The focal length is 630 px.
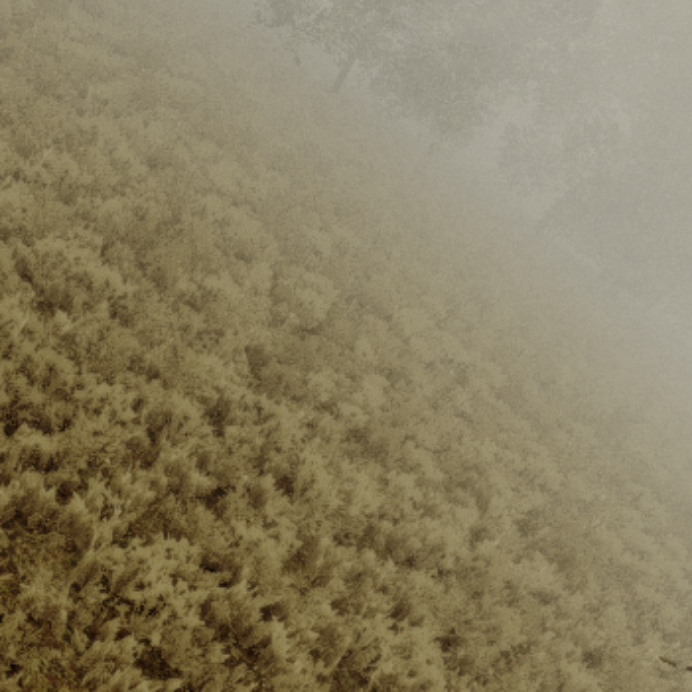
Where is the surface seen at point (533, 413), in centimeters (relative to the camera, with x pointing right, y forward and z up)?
(337, 1226, -127)

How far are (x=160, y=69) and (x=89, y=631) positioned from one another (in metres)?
14.4

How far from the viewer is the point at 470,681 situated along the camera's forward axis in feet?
20.2

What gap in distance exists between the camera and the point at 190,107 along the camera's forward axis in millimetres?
14145

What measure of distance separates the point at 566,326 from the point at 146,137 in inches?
601

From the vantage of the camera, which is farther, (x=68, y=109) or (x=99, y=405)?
(x=68, y=109)

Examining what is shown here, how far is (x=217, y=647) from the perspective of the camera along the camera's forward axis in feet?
14.2

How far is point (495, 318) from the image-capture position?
15148mm

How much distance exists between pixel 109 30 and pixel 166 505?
42.0 feet

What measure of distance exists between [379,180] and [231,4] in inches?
793

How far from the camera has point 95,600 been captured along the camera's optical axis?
4.00 metres

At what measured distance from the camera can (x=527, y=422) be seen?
36.8ft

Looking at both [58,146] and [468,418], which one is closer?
[58,146]

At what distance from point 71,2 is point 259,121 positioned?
550cm

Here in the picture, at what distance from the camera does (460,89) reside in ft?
84.3

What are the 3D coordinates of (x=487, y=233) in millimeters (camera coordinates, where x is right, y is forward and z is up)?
(5551, 26895, 4492)

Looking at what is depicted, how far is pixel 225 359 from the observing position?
716 centimetres

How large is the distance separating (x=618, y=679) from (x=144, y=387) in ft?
19.1

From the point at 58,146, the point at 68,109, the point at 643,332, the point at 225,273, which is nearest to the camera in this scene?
the point at 225,273

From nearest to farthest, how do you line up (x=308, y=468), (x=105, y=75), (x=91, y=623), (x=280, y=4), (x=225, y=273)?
(x=91, y=623)
(x=308, y=468)
(x=225, y=273)
(x=105, y=75)
(x=280, y=4)

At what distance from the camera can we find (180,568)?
14.1ft

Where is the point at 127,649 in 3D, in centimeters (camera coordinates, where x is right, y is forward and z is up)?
(-143, 387, -198)

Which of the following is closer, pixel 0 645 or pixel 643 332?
pixel 0 645
